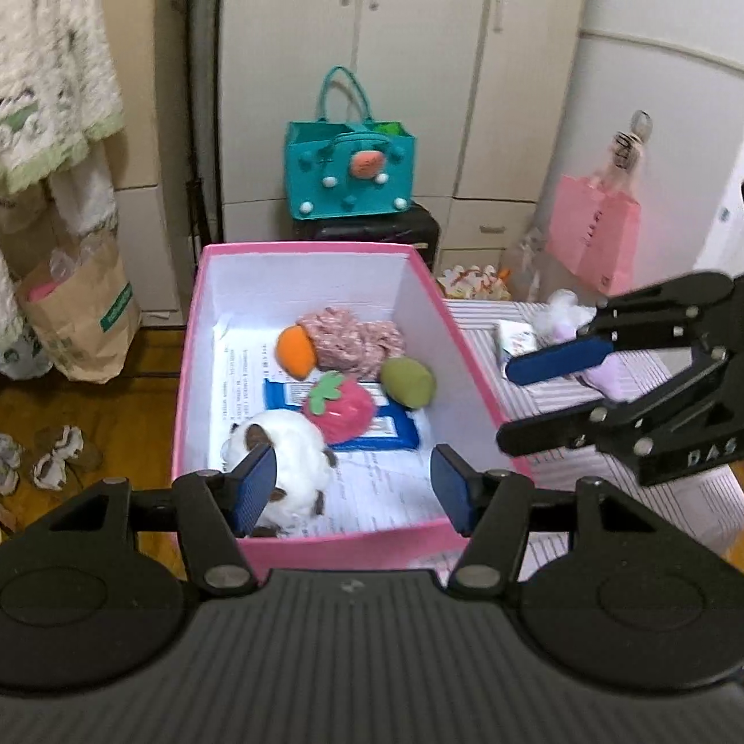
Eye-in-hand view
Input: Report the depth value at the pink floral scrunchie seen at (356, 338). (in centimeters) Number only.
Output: 38.9
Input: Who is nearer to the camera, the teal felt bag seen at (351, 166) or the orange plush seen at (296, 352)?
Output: orange plush
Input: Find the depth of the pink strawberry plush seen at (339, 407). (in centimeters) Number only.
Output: 32.3
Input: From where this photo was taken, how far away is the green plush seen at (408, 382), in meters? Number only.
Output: 0.370
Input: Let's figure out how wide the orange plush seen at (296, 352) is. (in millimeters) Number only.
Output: 38
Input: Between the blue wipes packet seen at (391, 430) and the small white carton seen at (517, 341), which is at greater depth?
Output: small white carton
